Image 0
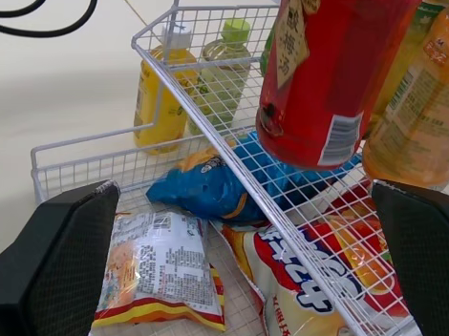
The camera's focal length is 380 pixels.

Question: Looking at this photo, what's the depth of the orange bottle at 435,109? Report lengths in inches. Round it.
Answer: 9 in

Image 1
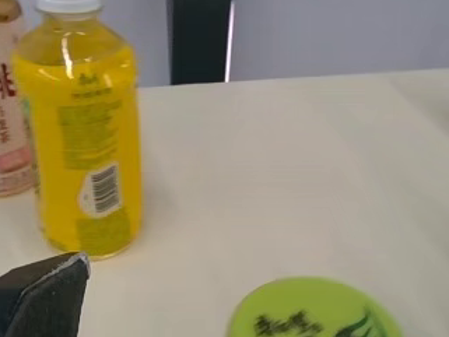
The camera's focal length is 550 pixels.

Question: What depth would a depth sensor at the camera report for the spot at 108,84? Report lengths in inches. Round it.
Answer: 10 in

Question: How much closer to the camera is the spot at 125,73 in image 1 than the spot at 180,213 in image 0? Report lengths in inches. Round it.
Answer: 4 in

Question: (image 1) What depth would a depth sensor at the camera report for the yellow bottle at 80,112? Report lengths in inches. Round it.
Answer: 10 in

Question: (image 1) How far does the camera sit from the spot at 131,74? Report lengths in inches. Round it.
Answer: 11 in

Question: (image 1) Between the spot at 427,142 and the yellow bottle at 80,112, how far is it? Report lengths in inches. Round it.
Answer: 12 in

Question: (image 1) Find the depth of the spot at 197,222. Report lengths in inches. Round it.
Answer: 14 in

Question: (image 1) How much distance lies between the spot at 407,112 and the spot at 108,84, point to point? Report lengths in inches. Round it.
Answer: 13 in

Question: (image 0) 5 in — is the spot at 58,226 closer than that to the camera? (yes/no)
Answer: yes

